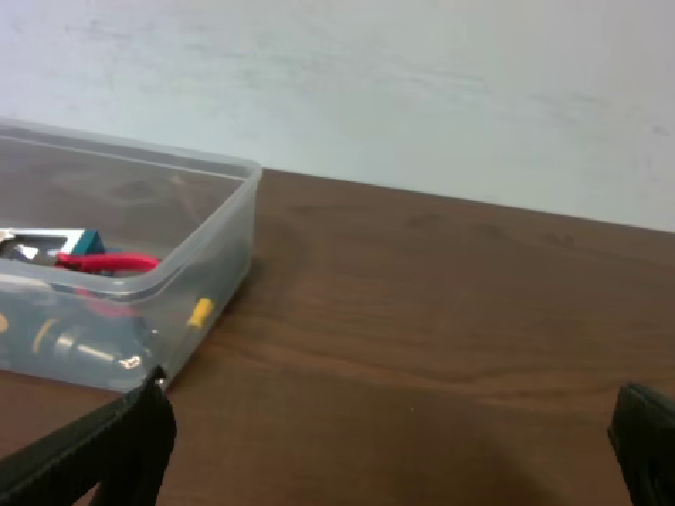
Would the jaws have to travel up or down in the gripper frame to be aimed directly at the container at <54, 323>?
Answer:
Down.
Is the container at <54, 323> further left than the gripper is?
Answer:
Yep.
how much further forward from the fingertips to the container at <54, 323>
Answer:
About 139 mm.
